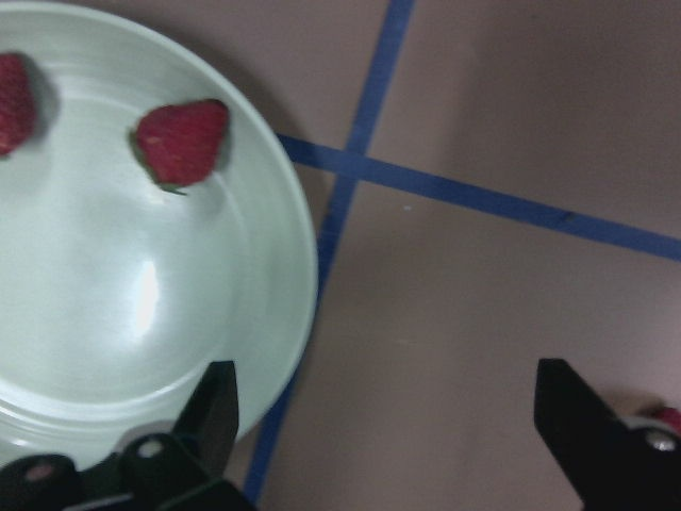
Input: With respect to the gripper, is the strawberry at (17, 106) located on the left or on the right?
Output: Left.
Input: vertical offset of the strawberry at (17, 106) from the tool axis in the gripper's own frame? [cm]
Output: Go 8.5 cm up.
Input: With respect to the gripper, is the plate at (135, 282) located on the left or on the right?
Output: Left.
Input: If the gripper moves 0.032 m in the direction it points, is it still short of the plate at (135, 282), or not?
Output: Yes
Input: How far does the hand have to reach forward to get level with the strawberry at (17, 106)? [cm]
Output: It's 2.7 cm.
